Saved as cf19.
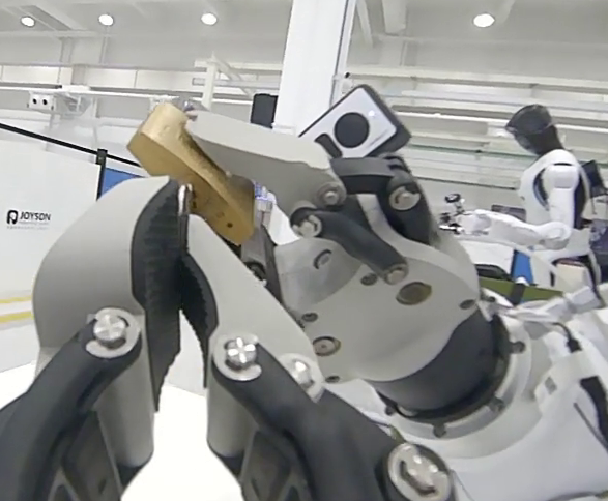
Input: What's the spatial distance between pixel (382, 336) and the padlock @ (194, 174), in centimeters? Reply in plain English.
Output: roughly 9.8cm
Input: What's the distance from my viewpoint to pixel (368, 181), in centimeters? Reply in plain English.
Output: Roughly 16.8cm from the viewpoint.
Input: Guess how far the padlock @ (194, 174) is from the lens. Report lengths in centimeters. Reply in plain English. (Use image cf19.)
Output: It's 14.1cm away.
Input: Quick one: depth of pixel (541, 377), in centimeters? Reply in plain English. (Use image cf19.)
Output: Around 22.1cm.
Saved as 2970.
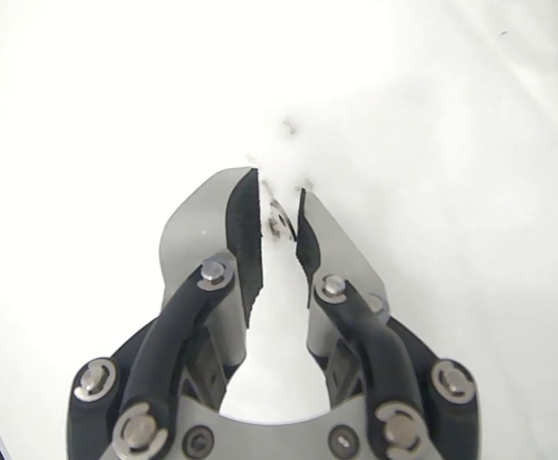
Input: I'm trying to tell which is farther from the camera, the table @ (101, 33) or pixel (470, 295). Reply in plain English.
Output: The table @ (101, 33) sits farther back.
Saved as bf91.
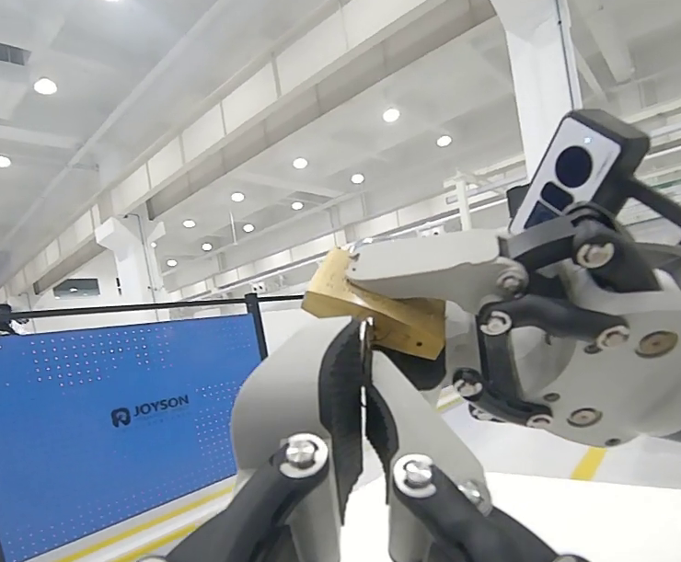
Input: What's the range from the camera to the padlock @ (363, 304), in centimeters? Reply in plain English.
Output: Roughly 13.6cm.
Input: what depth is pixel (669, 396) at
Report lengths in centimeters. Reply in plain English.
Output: It's about 13.0cm away.
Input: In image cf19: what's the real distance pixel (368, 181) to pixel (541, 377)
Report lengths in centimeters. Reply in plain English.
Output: About 11.6cm, straight-line.
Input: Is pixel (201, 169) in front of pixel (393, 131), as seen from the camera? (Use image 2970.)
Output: no
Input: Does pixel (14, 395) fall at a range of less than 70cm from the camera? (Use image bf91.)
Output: no
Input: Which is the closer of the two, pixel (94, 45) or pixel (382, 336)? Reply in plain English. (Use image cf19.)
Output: Pixel (382, 336) is closer to the camera.
